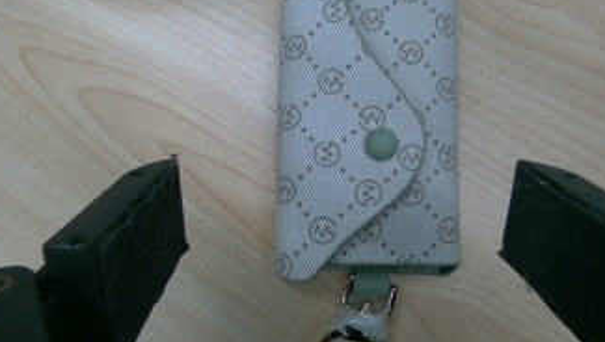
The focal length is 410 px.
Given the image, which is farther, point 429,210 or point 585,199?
point 429,210

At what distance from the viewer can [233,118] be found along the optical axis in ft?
0.515

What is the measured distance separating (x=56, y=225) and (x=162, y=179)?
3.58 inches

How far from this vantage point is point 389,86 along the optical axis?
5.16 inches

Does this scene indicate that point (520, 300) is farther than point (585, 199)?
Yes

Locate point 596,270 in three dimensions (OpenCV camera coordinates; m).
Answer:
(0.051, 0.017, 0.069)

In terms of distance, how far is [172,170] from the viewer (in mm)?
92

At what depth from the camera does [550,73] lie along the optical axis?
0.522 feet

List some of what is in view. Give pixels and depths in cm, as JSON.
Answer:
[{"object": "grey patterned key pouch", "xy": [365, 118], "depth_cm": 13.1}]

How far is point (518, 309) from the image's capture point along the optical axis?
0.499ft

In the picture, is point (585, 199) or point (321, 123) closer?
point (585, 199)

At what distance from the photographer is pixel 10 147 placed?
15.4cm

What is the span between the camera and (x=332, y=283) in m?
0.153

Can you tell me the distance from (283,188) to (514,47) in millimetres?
111

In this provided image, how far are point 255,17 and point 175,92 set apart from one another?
4.3 centimetres

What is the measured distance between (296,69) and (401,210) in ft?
0.193

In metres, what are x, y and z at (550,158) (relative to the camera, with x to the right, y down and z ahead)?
(0.098, -0.005, 0.157)

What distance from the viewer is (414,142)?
0.427 feet
